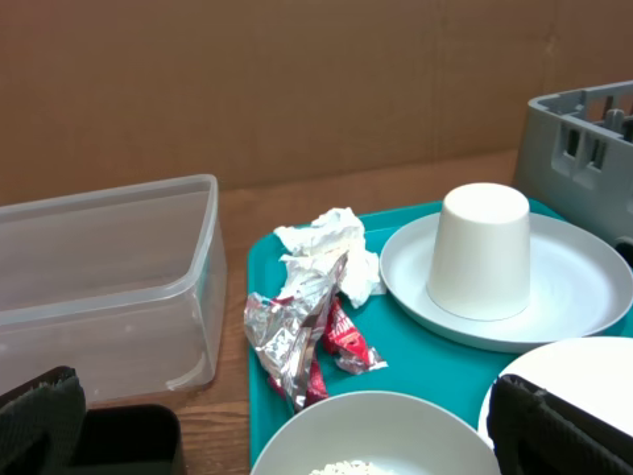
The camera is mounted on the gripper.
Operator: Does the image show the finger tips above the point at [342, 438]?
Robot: yes
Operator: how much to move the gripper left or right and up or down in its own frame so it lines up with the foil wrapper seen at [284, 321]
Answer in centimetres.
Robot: left 0.2 and down 10.7
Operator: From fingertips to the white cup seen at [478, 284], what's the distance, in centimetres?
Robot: 25.3
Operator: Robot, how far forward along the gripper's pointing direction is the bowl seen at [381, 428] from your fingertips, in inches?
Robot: 3.5
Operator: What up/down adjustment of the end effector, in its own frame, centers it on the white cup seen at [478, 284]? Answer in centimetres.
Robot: down 9.2
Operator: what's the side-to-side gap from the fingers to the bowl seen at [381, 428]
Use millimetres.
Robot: right 51
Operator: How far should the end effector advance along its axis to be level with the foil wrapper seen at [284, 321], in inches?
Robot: 6.6
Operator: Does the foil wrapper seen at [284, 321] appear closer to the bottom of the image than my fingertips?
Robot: no
